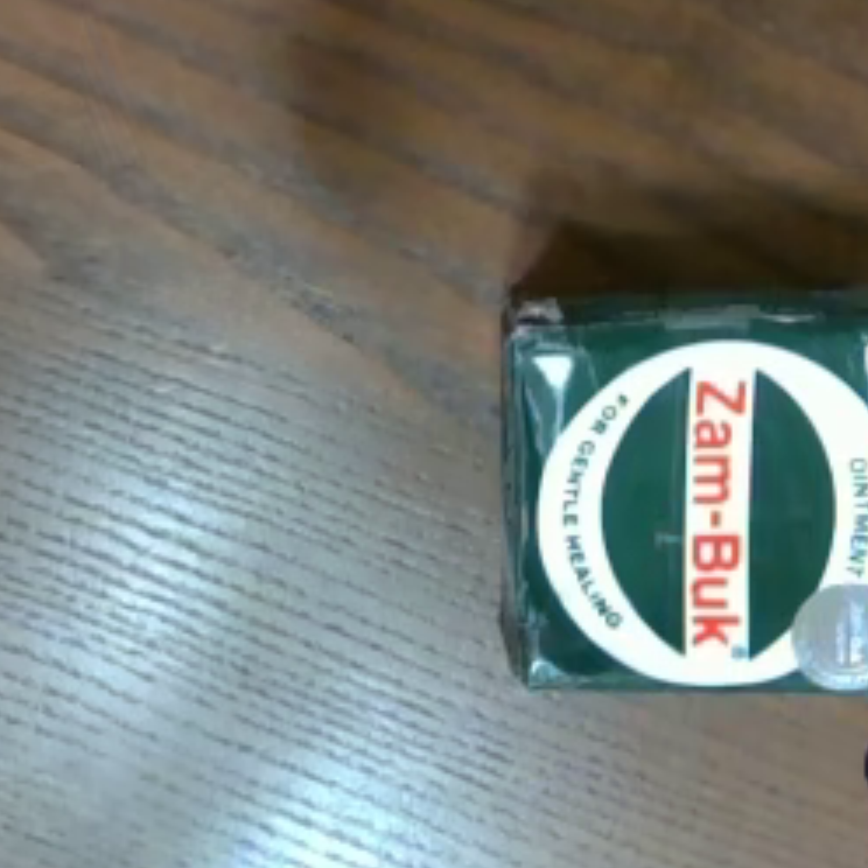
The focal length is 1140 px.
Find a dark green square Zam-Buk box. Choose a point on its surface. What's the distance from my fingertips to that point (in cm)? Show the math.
Where the fingertips would meet: pixel (303, 751), depth ≈ 9.5 cm
Dark green square Zam-Buk box: pixel (712, 414), depth ≈ 17.2 cm
Forward = object depth − fingertip depth = 17.2 − 9.5 = 7.7 cm
Right of the fingertips ≈ 6.1 cm
Down from the fingertips ≈ -2.4 cm
Distance = √(forward² + right² + down²) = √(7.7² + 6.1² + (-2.4)²) = 10.1 cm
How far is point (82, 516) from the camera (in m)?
0.215
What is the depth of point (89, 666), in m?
0.220
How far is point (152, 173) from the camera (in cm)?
20.1
